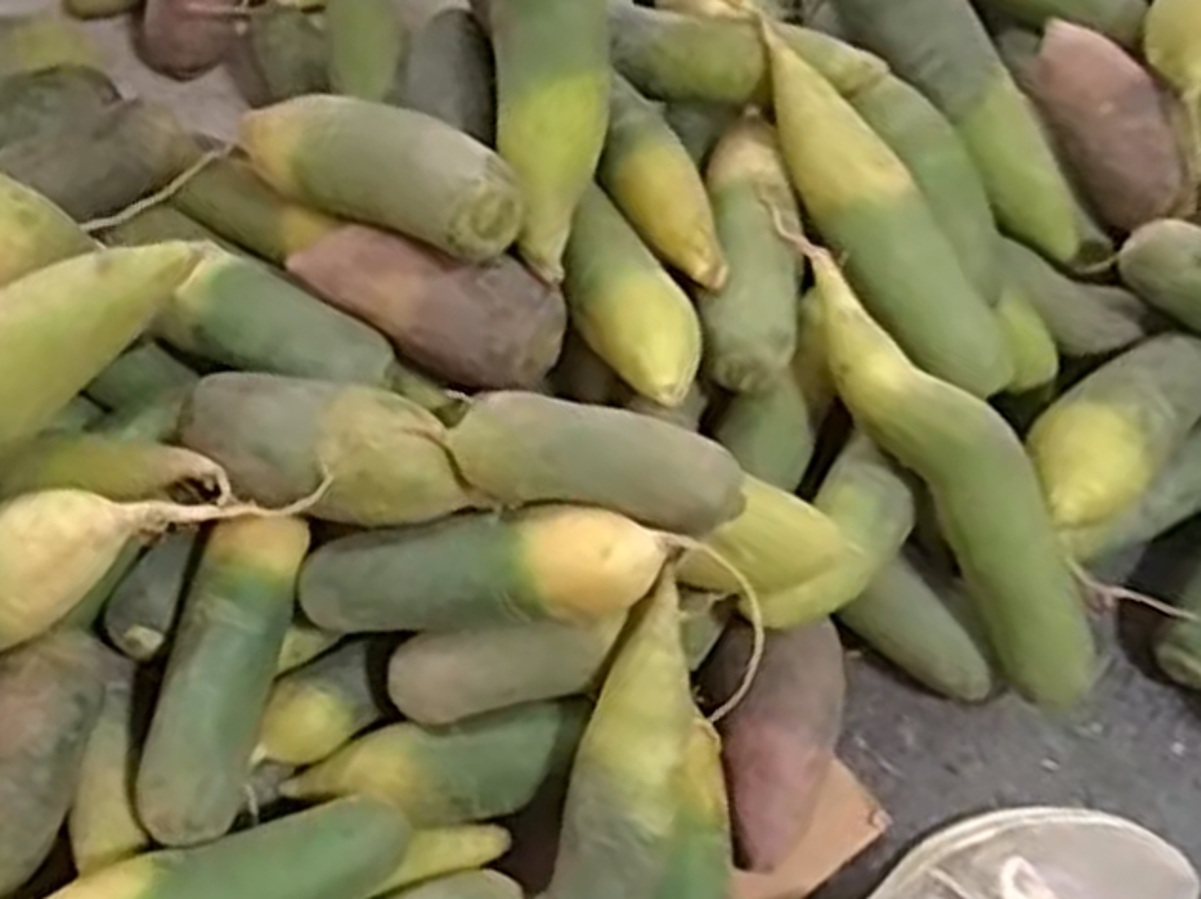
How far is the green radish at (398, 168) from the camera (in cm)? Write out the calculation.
Opposite edges: (240, 123), (523, 219)
Actual size ≈ 14.9 cm
Size in pixels = √((523 - 240)² + (219 - 123)²) = 299 px
Focal length ≈ 1350 px
Depth = focal length · actual size / size in pixels = 1350 · 14.9 / 299 = 67.3 cm
